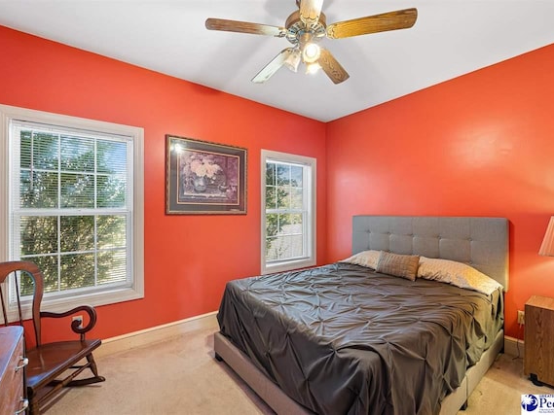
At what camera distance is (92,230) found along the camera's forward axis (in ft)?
8.12

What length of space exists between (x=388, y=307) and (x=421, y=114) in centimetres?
238

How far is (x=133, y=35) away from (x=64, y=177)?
135 cm

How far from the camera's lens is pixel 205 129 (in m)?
3.06

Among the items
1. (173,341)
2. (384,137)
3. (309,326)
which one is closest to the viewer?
(309,326)

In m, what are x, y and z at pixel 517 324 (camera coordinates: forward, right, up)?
(2.53, 2.21, -1.07)

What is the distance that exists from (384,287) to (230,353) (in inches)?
56.7

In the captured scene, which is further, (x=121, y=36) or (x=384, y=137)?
(x=384, y=137)

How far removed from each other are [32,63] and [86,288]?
1944mm

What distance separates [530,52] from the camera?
244cm

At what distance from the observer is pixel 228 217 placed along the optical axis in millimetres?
3256

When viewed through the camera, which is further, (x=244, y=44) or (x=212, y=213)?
(x=212, y=213)

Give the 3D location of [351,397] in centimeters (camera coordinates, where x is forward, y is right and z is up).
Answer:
(123, 34, -86)

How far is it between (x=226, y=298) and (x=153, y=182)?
4.54ft

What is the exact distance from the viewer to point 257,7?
73.6 inches

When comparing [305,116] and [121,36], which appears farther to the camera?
[305,116]

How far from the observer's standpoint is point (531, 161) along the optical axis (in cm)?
245

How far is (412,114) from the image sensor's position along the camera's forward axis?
326cm

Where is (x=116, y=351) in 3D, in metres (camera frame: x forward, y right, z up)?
(2.46, -1.50, -1.34)

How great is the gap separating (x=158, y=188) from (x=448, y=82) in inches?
129

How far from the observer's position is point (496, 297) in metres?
2.38

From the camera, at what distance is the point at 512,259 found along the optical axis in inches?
100

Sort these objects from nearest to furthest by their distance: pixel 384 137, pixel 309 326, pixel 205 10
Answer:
1. pixel 309 326
2. pixel 205 10
3. pixel 384 137
